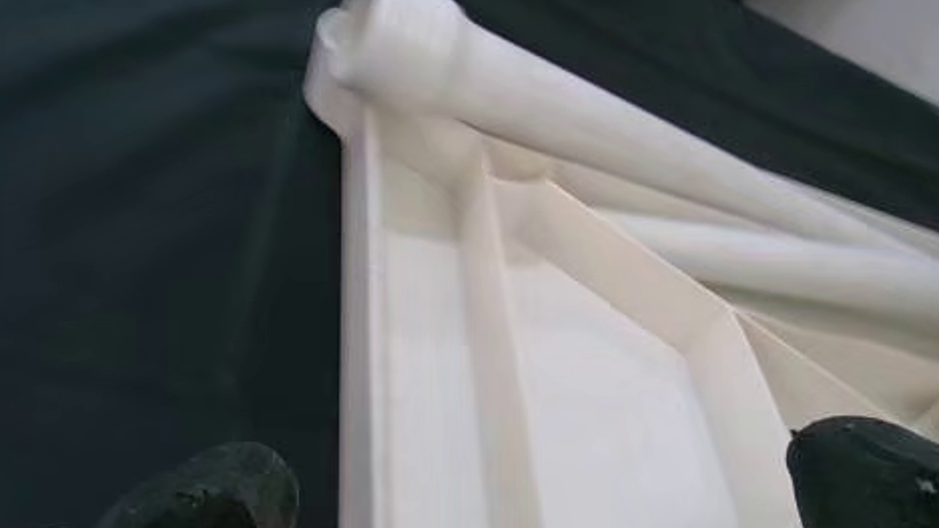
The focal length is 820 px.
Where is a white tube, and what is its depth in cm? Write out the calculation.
Location: (871, 278)
Edge pixels: (866, 309), (876, 254)
Size in pixels = sqrt((876 - 866)^2 + (309 - 254)^2) = 56 px
Real size: about 2.9 cm
Depth = focal length * real size / size in pixels = 820 * 2.9 / 56 = 42.5 cm
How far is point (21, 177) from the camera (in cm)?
29.7
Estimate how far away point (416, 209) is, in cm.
34.3
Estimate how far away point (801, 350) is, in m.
0.405
